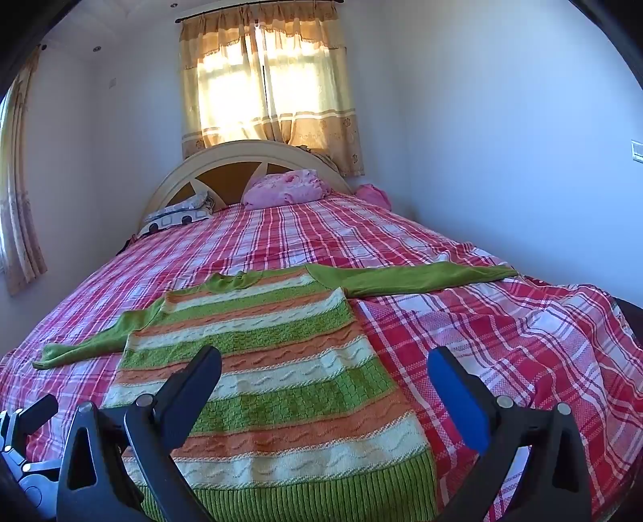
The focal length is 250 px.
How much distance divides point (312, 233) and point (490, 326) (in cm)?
67.7

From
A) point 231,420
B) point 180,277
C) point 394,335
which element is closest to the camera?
point 231,420

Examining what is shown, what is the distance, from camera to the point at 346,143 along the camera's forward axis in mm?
1875

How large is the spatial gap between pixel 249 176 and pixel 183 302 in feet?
5.26

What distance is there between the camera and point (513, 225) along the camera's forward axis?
1153mm

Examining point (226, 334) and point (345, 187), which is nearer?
point (226, 334)

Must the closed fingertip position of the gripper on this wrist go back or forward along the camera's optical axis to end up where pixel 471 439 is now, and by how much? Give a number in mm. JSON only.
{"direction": "back", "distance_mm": 71}

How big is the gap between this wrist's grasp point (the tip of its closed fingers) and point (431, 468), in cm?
15.5

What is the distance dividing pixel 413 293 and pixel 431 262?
175 millimetres

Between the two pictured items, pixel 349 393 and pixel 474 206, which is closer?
pixel 349 393

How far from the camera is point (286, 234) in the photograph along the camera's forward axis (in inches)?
34.71

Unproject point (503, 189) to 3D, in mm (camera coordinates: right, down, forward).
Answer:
(1092, -531, 1141)

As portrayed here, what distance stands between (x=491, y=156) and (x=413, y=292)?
1384mm

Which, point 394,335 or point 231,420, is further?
point 394,335

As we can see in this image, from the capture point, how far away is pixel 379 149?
1.96m

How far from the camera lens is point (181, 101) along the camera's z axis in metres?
1.42

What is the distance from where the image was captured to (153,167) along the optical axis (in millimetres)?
1624

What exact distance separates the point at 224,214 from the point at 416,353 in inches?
63.26

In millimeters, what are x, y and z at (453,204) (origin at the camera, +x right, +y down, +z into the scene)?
(1000, -553, 1663)

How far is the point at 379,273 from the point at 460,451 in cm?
38.2

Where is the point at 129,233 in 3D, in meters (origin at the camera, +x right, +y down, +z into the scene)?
(-1.821, -0.403, 1.753)

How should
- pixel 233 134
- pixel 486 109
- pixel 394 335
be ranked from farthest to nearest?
pixel 233 134 > pixel 486 109 > pixel 394 335

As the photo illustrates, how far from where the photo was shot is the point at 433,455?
15.7 cm

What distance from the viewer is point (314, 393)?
0.834ft

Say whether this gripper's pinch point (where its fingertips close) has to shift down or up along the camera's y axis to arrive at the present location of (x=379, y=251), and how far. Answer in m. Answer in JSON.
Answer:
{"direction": "up", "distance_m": 0.100}

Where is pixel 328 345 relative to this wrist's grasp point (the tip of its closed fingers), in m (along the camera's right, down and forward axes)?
(0.005, 0.053, 0.181)

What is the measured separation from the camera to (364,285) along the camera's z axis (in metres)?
0.45
